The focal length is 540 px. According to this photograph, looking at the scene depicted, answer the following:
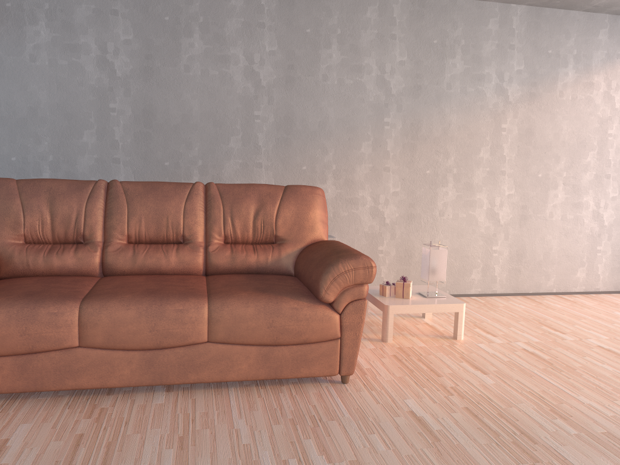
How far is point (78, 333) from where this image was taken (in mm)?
2370

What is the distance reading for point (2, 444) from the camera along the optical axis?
2.02 m

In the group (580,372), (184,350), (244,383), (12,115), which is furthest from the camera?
(12,115)

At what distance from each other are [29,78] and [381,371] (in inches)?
122

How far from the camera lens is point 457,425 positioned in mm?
2283

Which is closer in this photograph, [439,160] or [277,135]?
[277,135]

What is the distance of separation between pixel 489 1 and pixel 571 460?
3.67 meters

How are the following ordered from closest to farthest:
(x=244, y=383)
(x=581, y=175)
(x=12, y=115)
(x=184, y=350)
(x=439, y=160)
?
(x=184, y=350)
(x=244, y=383)
(x=12, y=115)
(x=439, y=160)
(x=581, y=175)

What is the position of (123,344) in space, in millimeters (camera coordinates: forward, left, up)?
(2396, 831, -498)

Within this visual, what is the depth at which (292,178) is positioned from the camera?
4.24 meters

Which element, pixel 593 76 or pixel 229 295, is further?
pixel 593 76

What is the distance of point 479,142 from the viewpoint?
14.9ft

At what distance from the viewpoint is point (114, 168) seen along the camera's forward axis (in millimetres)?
3954

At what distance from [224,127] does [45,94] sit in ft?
4.16

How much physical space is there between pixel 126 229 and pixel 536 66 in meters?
3.61

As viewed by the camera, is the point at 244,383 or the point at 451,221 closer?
the point at 244,383

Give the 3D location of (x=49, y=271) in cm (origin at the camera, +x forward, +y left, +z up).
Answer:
(286, 139, -21)

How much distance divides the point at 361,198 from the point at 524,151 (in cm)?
151

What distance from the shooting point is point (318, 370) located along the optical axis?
103 inches

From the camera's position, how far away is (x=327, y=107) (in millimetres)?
4233

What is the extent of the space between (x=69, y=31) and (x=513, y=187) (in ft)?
12.2

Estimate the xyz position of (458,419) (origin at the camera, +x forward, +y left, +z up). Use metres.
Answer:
(2.33, -0.64, -0.81)

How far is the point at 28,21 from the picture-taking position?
12.2 ft
